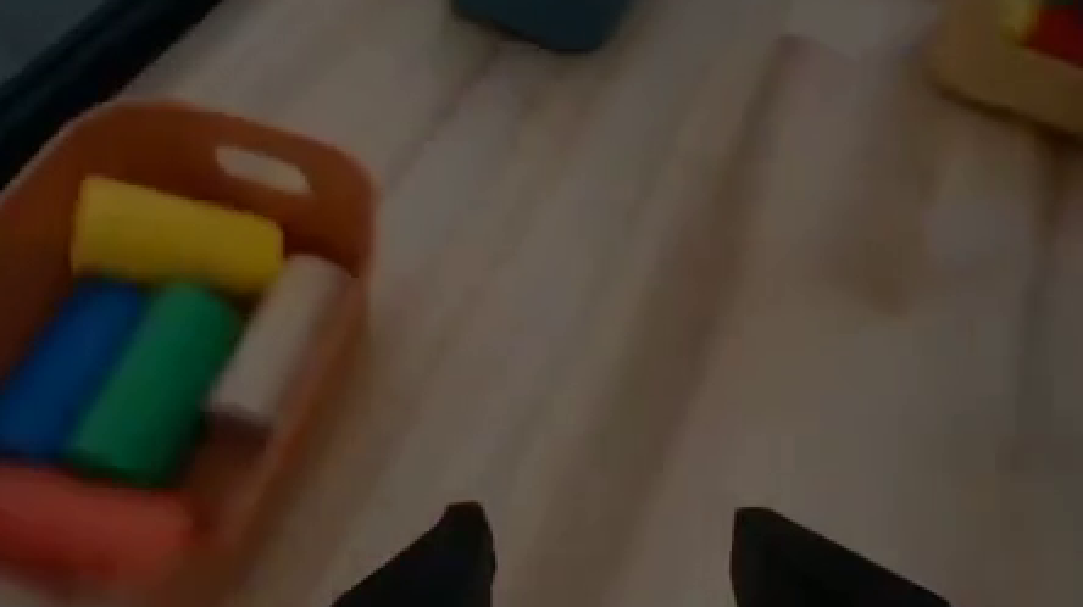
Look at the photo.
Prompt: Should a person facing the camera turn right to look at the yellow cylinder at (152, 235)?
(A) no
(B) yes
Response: (B) yes

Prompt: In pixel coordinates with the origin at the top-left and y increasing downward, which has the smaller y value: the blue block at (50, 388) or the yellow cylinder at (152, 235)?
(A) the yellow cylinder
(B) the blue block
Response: (A) the yellow cylinder

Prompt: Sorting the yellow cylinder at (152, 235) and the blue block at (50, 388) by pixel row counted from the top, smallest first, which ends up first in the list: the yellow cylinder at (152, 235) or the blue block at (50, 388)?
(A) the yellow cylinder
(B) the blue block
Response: (A) the yellow cylinder

